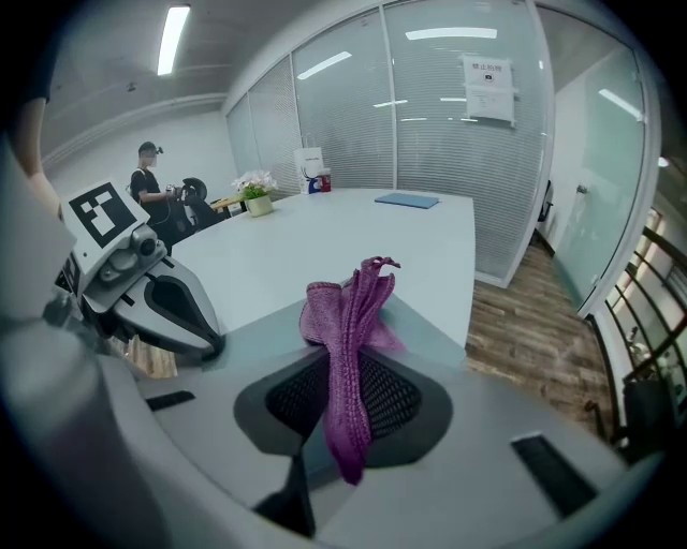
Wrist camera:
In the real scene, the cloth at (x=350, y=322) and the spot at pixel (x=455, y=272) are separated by eight inches, point to point.
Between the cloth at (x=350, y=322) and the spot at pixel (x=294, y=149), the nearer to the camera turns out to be the cloth at (x=350, y=322).
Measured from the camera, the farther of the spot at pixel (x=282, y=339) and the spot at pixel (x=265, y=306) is the spot at pixel (x=265, y=306).
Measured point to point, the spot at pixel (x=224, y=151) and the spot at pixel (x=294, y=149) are eighty-seven inches apart.
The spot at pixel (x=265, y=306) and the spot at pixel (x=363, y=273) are six inches apart.
